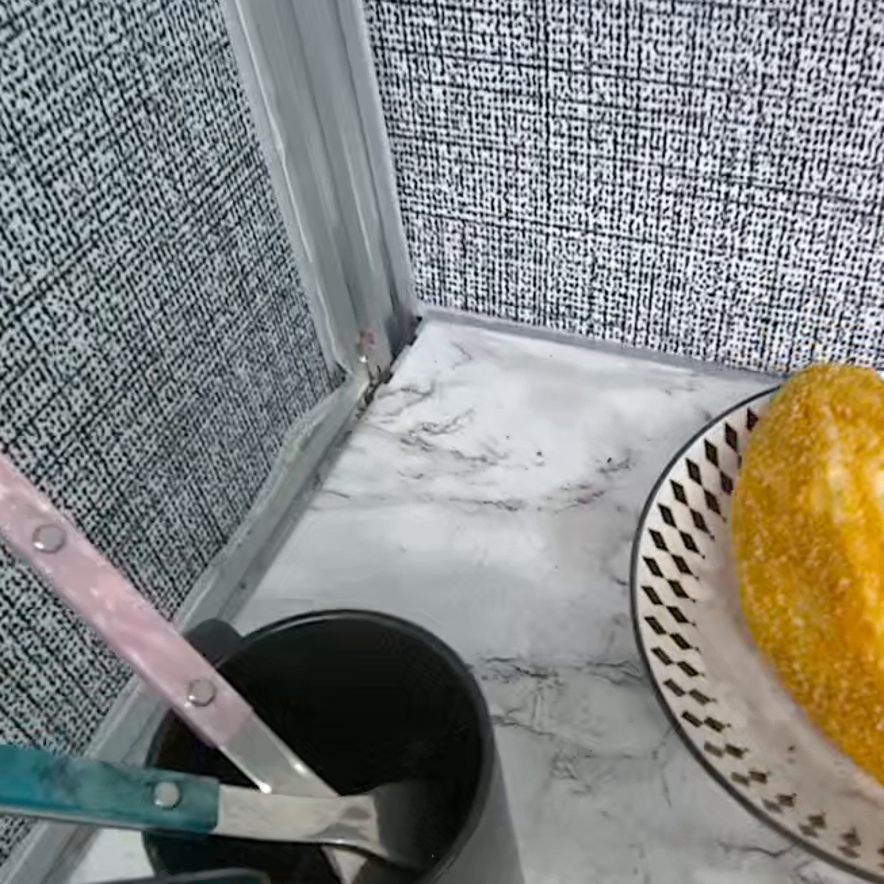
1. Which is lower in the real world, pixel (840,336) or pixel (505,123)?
pixel (840,336)
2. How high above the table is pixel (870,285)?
2.6 cm
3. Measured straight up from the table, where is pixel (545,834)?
0.0 cm
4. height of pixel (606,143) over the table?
6.9 cm
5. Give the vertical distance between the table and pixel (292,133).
8.2 cm
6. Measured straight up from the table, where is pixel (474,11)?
11.3 cm
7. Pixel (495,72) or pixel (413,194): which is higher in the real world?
pixel (495,72)
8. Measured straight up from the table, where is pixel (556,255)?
1.8 cm
